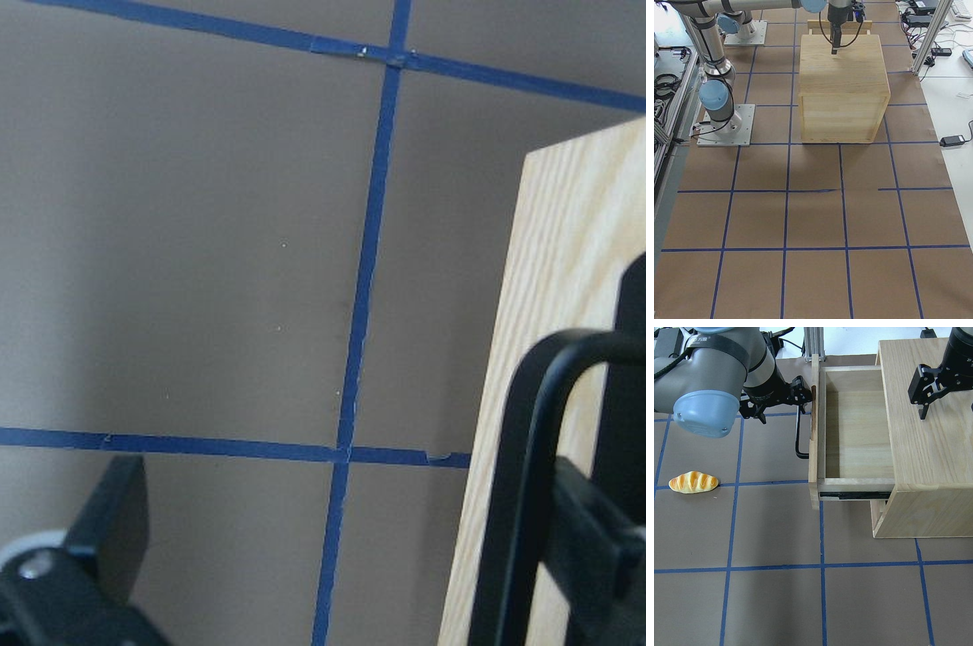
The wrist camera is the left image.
fingertips → the handle @ (529, 457) = 4.9 cm
